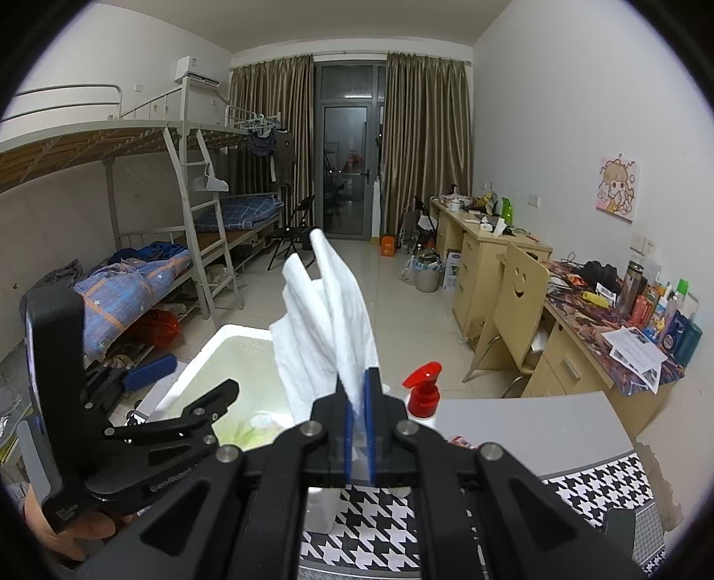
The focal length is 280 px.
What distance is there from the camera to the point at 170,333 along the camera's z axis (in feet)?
4.801

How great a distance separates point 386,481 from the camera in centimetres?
6.5

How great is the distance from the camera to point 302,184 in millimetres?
3389

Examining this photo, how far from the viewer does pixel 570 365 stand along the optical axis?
63.6 cm

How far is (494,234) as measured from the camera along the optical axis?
5.176ft

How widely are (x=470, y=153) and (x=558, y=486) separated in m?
3.707

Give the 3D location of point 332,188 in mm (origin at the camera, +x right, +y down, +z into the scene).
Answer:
(-345, -1621, 3584)

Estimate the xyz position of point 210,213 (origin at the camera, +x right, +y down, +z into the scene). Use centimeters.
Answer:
(-177.3, -108.9, 284.5)

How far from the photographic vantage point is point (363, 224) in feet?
12.413

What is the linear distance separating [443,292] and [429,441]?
2553 mm

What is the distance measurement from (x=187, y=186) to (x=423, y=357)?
1866mm

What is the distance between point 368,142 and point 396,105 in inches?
25.83

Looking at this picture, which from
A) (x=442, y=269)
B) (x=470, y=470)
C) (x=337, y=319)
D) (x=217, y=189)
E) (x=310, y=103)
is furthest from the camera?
(x=310, y=103)

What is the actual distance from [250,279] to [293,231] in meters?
0.708

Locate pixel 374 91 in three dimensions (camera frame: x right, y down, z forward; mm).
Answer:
(231, -2834, 2839)

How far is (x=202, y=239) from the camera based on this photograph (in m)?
2.198

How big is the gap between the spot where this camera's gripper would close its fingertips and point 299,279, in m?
0.064

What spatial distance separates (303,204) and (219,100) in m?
2.315

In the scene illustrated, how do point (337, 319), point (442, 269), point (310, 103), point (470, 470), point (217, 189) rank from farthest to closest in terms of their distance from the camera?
point (310, 103)
point (442, 269)
point (217, 189)
point (337, 319)
point (470, 470)

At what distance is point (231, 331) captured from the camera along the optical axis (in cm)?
30.9

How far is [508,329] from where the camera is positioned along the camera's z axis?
3.498 ft

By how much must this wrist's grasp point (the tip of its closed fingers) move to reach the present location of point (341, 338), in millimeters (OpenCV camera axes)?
(-8, -22, -12)

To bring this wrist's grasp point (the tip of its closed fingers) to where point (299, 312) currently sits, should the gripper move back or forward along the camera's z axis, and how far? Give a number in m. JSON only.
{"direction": "forward", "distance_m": 0.021}

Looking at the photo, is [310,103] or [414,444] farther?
[310,103]

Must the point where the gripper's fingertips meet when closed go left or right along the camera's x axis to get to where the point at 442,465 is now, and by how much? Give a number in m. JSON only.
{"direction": "right", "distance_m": 0.021}

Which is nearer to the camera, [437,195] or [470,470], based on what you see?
[470,470]

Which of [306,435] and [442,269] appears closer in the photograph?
[306,435]
